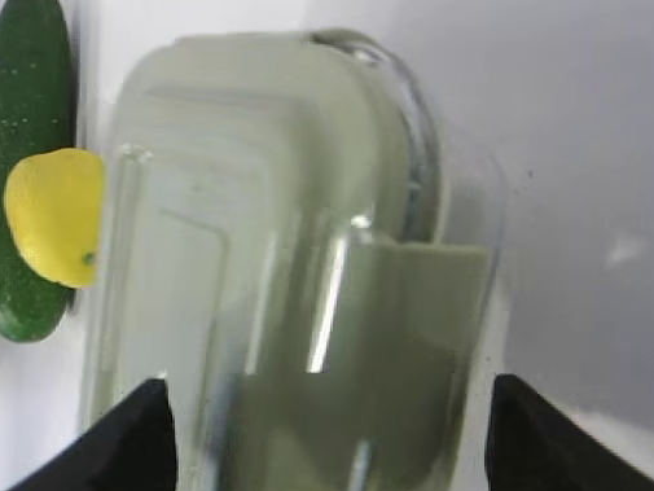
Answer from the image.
If I flick the cucumber at pixel (x=23, y=119) sideways toward whichever left-or-right border of the image is closest, does it go left or right?

left

If the arm reached for the image centre instead of the lemon at pixel (x=52, y=188), which way would it be off from the lemon at pixel (x=52, y=188), left or right?

right

The cucumber at pixel (x=23, y=119) would vanish from the frame earliest under a pan in which direction, left or right?

right

